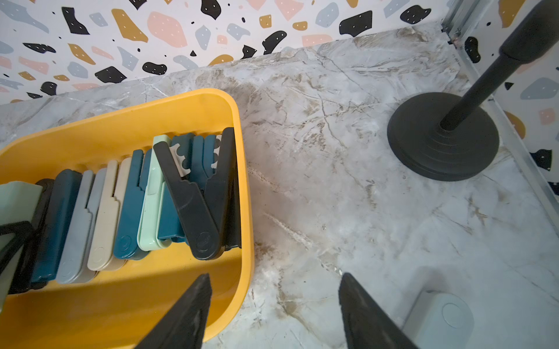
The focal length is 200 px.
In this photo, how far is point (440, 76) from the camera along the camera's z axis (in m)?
0.284

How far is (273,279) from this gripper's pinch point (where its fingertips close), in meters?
0.139

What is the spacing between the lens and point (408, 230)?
0.217 meters

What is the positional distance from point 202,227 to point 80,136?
0.244 m

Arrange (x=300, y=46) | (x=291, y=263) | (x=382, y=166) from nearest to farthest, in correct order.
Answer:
(x=291, y=263) → (x=382, y=166) → (x=300, y=46)

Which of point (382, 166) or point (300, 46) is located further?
point (300, 46)

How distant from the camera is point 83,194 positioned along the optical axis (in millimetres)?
268

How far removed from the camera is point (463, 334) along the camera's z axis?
0.519ft

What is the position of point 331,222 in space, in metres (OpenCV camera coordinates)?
(0.067, 0.054, 0.233)

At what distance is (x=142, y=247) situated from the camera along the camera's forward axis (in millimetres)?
227

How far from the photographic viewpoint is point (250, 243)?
168 millimetres

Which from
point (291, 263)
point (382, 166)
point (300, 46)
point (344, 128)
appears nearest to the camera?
point (291, 263)

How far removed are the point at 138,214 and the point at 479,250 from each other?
0.381 metres

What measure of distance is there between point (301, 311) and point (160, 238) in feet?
0.560

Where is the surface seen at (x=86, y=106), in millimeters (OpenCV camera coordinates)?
(-383, -127, 394)

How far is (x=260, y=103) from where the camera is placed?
0.321 meters

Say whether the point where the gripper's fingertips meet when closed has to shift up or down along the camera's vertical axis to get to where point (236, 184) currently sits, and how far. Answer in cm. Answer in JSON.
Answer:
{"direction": "up", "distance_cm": 3.9}

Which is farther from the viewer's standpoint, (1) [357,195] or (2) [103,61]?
(2) [103,61]

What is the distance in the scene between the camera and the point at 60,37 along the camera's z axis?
0.348 metres

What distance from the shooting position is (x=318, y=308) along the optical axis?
20.3 centimetres

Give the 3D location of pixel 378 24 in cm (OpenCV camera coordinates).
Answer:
(18.4, -24.9, 35.0)

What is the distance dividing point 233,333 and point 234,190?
141 millimetres

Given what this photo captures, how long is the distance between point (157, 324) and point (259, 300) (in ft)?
0.567

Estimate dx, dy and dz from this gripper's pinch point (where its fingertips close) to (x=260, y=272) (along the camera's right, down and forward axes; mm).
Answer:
(-18, 55, 130)

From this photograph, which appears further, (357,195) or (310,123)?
(310,123)

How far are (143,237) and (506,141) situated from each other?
44.9 cm

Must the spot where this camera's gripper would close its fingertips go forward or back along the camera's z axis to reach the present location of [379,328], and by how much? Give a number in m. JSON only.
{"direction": "back", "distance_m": 0.032}
